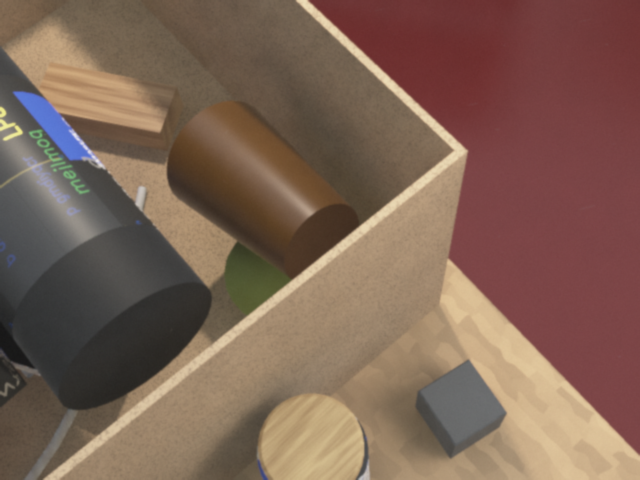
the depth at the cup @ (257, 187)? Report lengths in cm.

55.3cm

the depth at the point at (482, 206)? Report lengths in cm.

150.9cm

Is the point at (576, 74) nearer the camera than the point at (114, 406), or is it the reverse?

the point at (114, 406)

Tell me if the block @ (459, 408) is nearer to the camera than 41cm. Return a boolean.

false

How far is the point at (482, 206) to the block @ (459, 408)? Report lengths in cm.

95.0cm

